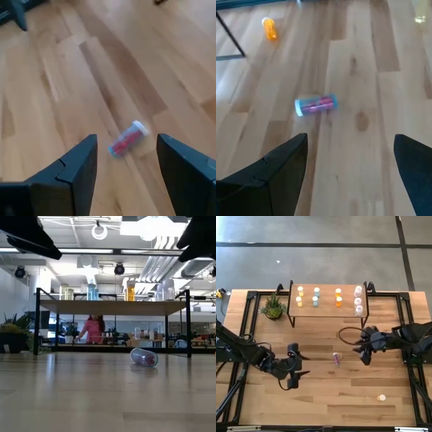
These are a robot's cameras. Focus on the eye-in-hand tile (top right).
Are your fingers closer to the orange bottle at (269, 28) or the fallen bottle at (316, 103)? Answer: fallen bottle
